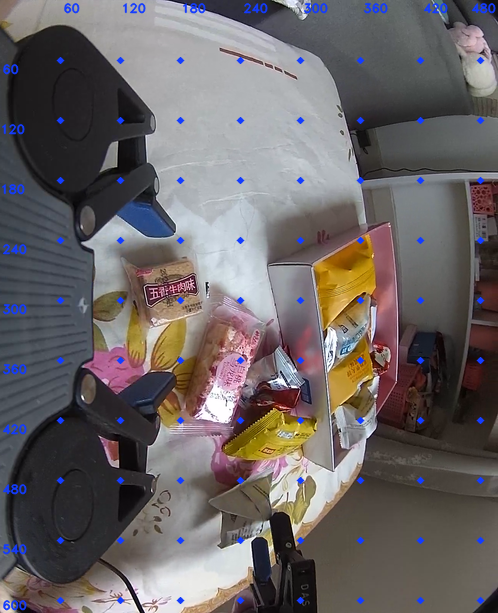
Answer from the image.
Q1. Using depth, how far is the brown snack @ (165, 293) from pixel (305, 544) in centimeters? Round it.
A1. ~99 centimeters.

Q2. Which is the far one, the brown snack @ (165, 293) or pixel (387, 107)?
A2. Pixel (387, 107).

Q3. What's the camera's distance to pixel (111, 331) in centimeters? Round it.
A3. ~16 centimeters.

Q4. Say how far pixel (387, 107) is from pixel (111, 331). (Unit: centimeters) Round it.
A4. ~93 centimeters.

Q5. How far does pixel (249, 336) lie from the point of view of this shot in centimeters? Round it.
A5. ~20 centimeters.

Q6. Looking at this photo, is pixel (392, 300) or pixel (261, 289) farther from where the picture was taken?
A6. Pixel (392, 300).

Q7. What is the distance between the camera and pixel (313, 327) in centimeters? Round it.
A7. ~22 centimeters.

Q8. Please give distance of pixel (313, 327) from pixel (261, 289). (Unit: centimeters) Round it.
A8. ~5 centimeters.

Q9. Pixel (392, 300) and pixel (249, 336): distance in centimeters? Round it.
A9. ~26 centimeters.

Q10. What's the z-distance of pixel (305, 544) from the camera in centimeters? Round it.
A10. ~67 centimeters.

